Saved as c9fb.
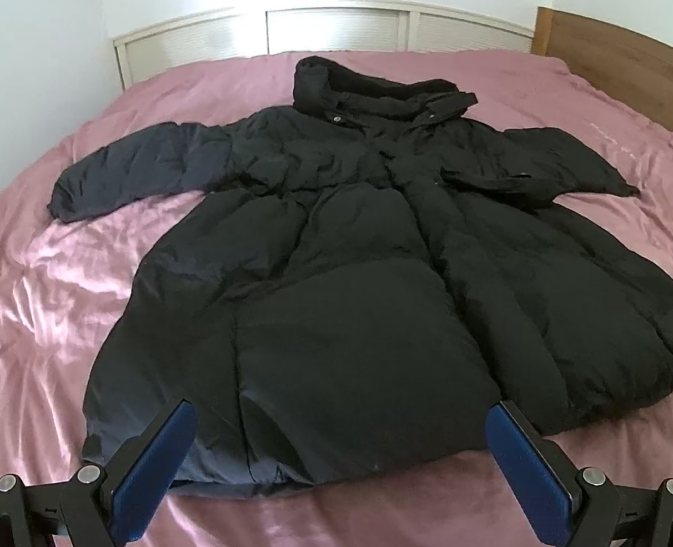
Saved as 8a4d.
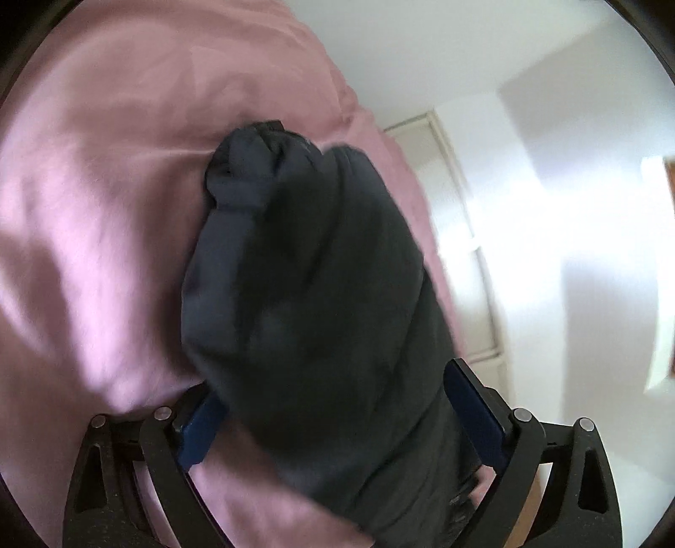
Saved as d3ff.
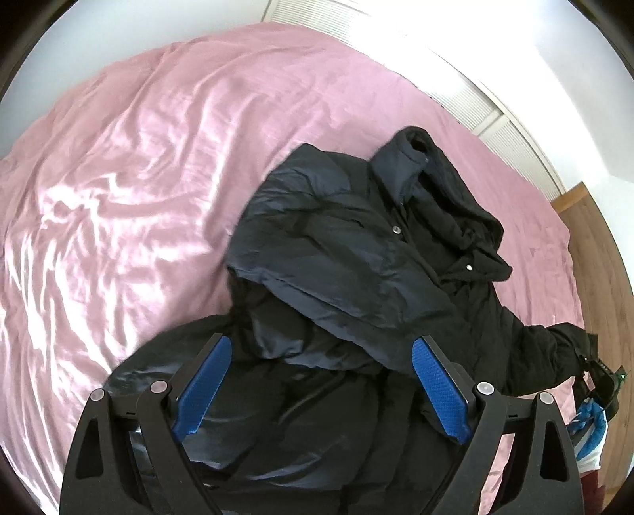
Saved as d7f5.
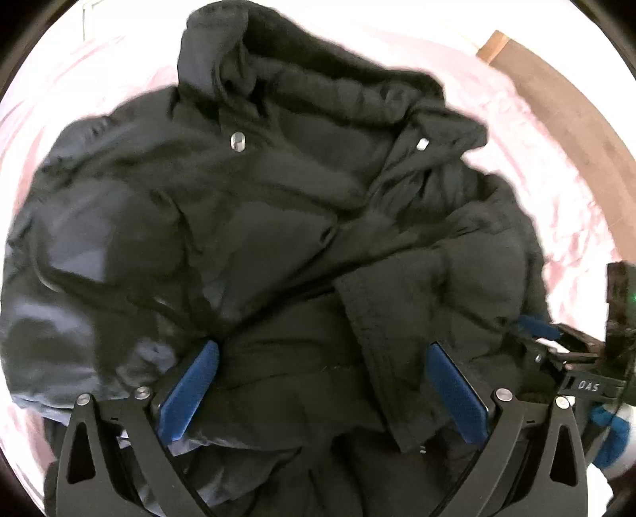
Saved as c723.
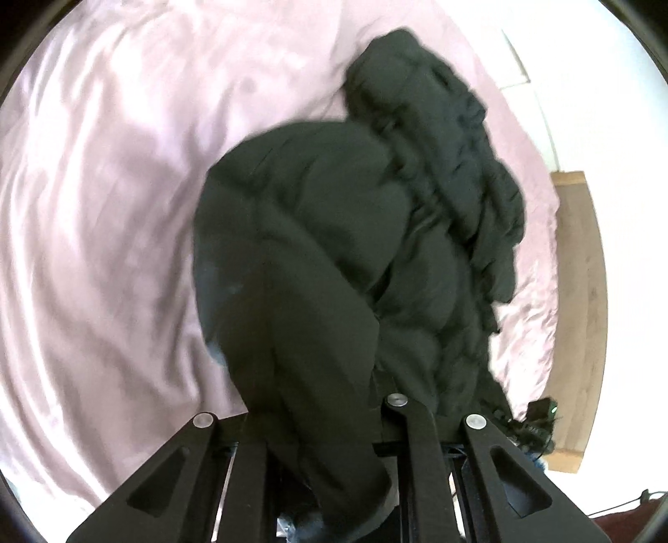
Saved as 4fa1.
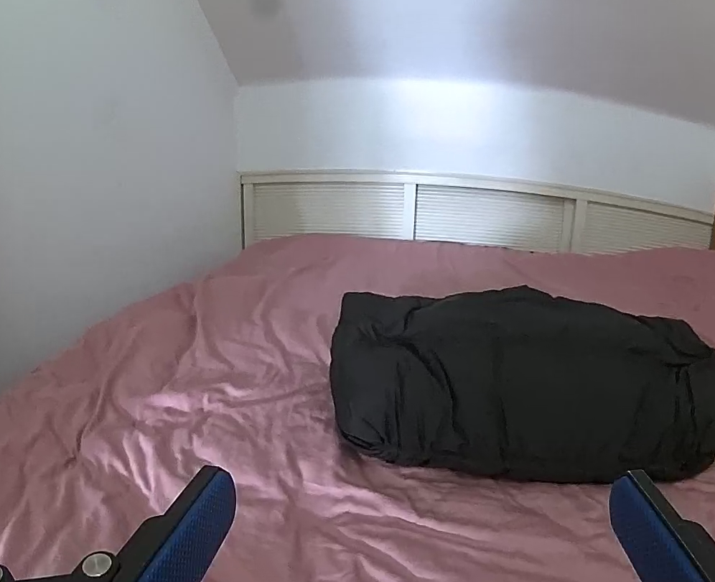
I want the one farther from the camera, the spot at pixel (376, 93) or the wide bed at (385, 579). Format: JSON {"answer": "spot at pixel (376, 93)"}
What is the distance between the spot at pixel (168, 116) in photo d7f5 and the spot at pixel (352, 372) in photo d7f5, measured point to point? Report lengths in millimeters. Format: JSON {"answer_mm": 234}
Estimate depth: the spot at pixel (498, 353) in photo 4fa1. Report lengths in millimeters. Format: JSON {"answer_mm": 517}
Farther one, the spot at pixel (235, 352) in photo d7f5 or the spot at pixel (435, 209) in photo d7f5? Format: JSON {"answer": "spot at pixel (435, 209) in photo d7f5"}
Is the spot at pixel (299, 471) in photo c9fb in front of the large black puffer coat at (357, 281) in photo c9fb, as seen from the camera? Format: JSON {"answer": true}
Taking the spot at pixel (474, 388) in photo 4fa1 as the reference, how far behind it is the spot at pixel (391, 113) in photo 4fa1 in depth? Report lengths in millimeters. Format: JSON {"answer_mm": 1466}
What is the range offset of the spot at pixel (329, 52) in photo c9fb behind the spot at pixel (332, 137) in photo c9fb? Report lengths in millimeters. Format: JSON {"answer_mm": 710}
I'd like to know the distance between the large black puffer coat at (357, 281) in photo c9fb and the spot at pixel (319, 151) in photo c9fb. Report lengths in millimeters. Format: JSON {"answer_mm": 243}
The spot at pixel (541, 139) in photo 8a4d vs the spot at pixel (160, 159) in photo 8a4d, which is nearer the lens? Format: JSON {"answer": "spot at pixel (160, 159) in photo 8a4d"}
